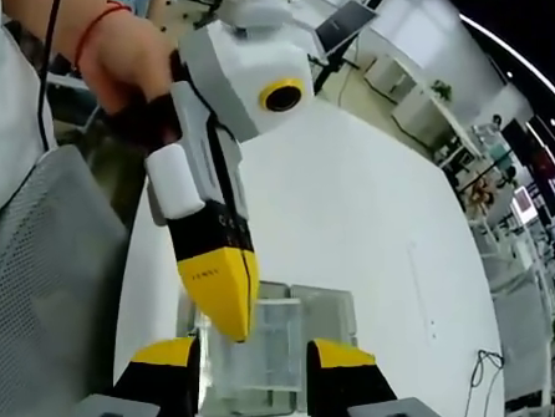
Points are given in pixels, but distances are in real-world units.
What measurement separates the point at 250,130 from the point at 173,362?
0.143 metres

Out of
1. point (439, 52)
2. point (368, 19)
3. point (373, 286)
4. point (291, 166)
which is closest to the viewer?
point (373, 286)

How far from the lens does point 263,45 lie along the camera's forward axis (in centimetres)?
11.8

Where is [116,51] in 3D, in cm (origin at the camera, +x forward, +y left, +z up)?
(11.8, 9.5, 9.9)

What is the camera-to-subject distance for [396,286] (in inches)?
18.82

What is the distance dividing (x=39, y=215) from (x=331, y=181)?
51.5 centimetres

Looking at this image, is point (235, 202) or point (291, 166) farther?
point (291, 166)

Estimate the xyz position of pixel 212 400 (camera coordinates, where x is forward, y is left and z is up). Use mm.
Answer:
(228, 68, -211)

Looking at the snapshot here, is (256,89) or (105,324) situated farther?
(105,324)

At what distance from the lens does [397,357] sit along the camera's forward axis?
383mm

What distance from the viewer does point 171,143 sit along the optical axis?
109mm

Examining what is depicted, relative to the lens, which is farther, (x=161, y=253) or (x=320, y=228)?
(x=320, y=228)

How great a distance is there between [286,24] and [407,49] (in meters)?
5.597

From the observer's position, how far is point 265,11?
0.115 meters

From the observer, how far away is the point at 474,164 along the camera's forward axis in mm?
3325

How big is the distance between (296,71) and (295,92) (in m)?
0.015

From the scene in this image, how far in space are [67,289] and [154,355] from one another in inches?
7.43

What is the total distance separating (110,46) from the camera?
0.117 meters

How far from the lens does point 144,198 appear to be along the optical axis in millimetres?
331

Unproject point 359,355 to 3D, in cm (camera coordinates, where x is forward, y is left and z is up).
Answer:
(8.4, -3.1, -5.4)

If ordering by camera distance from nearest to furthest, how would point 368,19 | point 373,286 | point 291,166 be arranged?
point 373,286
point 291,166
point 368,19

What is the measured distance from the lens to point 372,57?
4251 mm

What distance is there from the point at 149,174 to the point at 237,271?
2.32 inches
